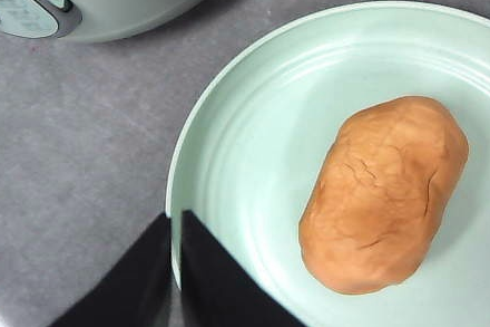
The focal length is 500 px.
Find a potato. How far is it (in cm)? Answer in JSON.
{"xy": [395, 159], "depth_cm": 20.1}
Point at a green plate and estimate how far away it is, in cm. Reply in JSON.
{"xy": [260, 131], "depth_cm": 27.9}
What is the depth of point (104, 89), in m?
0.332
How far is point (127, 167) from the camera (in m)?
0.310
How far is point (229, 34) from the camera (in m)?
0.310
